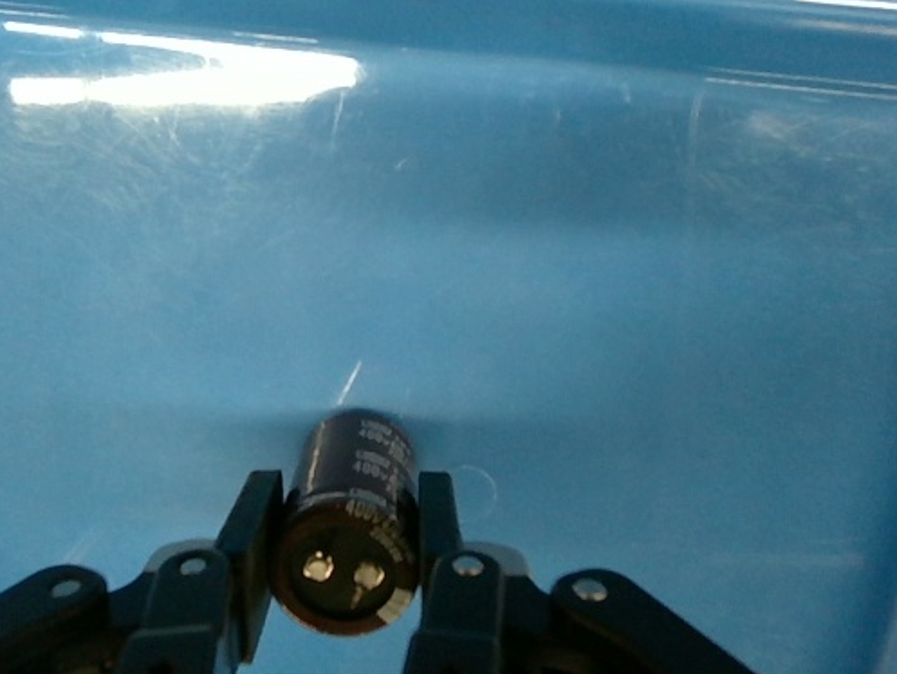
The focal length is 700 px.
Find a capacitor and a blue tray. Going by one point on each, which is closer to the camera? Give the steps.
Capacitor: pixel (343, 573), depth ≈ 13.5 cm
Blue tray: pixel (192, 168), depth ≈ 16.8 cm
Depths: 13.5 < 16.8
Closer to the camera: capacitor
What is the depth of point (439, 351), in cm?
17.3
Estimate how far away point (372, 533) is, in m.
0.133
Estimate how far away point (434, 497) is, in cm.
14.7
